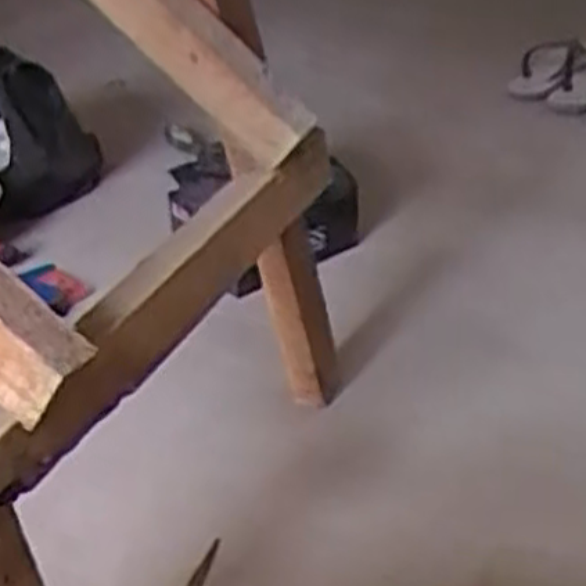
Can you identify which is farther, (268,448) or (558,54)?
(558,54)

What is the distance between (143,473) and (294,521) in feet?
0.54

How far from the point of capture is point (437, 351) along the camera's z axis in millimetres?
1240

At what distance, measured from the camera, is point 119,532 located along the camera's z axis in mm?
998

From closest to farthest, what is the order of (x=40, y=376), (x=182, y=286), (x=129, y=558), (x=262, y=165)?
(x=40, y=376) < (x=182, y=286) < (x=262, y=165) < (x=129, y=558)

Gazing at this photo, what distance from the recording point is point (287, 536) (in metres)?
1.02

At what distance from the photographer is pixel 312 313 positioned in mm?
1026

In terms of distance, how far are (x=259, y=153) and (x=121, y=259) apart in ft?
1.80

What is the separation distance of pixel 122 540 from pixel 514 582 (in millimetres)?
382

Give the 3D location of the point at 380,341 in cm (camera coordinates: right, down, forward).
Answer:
(10.7, 6.0, 124.7)

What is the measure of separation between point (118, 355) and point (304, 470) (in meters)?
0.45

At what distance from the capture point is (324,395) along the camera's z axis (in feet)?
3.59

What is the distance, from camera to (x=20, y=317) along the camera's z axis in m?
0.59

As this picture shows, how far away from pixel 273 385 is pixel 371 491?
0.17 meters

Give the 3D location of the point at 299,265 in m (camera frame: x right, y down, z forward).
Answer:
(0.007, -0.027, 0.998)

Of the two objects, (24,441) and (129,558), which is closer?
(24,441)

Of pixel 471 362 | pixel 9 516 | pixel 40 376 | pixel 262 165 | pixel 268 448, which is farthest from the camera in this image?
pixel 471 362

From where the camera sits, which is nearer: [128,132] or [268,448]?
[268,448]

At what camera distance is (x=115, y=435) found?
104.8cm

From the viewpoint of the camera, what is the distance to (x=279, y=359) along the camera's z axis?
118.3cm

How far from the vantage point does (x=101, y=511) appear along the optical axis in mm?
1007

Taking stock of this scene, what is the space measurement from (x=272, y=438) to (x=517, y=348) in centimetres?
40.3

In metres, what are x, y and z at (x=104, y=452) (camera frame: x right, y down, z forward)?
(-0.193, 0.164, 1.033)
